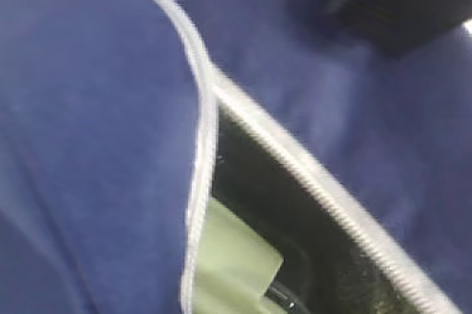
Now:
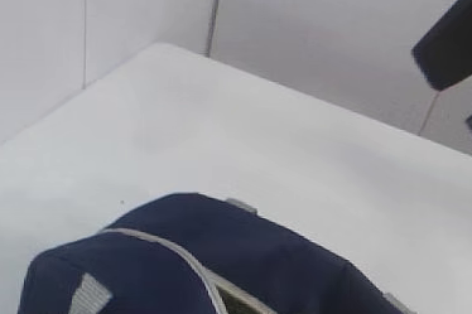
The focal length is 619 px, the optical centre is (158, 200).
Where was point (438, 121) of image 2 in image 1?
out of view
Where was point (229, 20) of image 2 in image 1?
out of view
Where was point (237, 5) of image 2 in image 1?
out of view
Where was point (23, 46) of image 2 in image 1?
out of view
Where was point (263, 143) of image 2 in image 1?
out of view
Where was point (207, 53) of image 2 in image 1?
out of view
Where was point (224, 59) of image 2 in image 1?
out of view
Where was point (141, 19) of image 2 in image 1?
out of view
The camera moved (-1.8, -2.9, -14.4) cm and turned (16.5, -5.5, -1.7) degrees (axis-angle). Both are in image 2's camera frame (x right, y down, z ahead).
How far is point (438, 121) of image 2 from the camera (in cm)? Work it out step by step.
Match in image 1: out of view, so can't triangulate
Depth ≈ 84.0 cm
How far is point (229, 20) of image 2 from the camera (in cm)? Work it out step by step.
Match in image 1: out of view, so can't triangulate
Depth ≈ 107.0 cm
